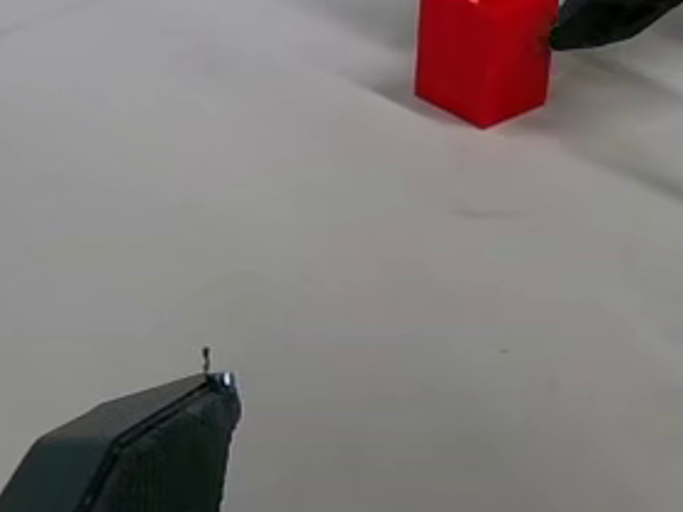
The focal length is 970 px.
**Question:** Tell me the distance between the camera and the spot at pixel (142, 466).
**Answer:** 7.8 centimetres.

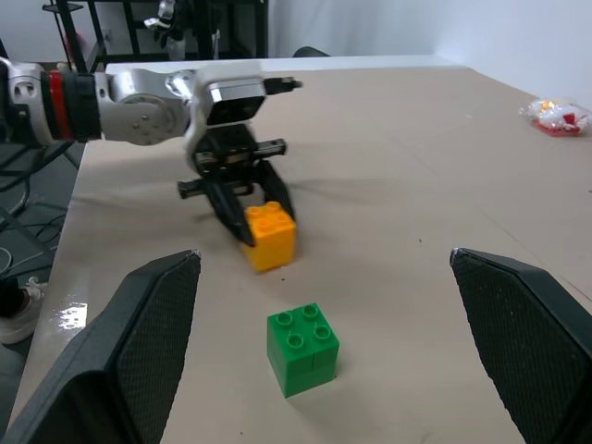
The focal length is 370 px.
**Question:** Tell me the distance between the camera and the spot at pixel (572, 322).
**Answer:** 6.4 centimetres.

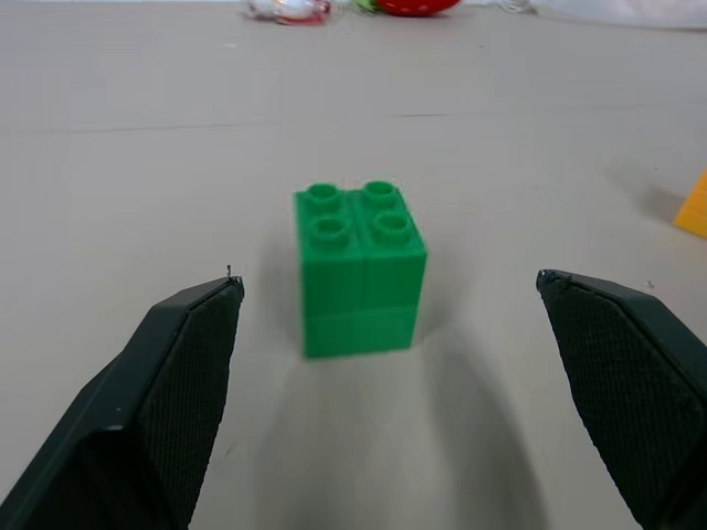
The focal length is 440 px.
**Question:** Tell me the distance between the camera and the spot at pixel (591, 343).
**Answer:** 8.0 centimetres.

